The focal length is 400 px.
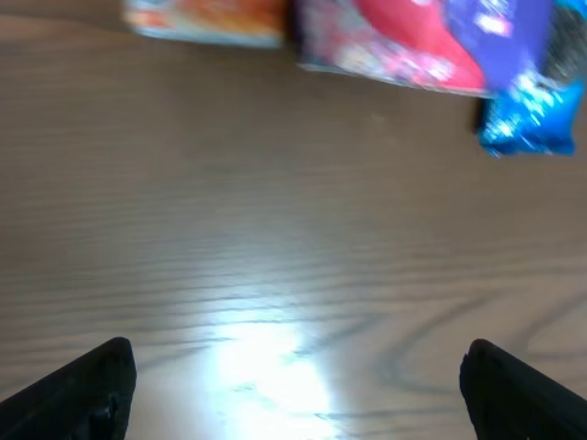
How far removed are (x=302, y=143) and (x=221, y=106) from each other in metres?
0.051

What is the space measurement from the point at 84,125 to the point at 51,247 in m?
0.073

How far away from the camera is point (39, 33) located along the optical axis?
0.209 m

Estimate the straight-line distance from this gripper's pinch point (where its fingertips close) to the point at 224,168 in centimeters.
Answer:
15.8

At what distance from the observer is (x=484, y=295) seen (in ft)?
0.898

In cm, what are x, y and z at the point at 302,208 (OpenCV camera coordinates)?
(0.6, -0.7, 24.5)

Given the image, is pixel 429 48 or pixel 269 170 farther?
pixel 269 170

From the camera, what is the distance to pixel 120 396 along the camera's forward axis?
9.2cm

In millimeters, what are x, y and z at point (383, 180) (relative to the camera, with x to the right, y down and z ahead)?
(56, -25, 249)

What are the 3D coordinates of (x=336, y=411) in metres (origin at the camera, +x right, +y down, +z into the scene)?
(0.030, 0.133, 0.274)

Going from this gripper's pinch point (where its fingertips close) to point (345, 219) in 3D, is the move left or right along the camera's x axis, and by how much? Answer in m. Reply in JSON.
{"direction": "right", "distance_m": 0.033}

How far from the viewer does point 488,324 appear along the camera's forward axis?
27.8 cm

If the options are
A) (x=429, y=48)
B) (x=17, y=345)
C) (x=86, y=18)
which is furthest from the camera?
(x=17, y=345)

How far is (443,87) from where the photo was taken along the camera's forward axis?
0.654ft

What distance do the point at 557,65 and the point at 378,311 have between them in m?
0.177

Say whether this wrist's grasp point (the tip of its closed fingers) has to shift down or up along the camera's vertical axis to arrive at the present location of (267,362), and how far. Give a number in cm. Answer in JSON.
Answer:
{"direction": "down", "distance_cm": 6.0}

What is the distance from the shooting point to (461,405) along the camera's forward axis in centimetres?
28.7

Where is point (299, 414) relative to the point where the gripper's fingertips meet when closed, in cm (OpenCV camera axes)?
(0.4, 10.0, 17.6)

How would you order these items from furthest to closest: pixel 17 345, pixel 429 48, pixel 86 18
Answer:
pixel 17 345 → pixel 86 18 → pixel 429 48

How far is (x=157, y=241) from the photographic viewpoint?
0.236 meters

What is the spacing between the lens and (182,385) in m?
0.255

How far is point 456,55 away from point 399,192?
0.294 feet

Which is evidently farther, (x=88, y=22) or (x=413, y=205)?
(x=413, y=205)

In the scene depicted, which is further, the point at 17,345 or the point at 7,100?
the point at 17,345

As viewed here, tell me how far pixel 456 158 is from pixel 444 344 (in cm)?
12.9

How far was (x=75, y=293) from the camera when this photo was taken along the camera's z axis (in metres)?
0.235

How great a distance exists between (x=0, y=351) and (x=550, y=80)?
0.353 meters
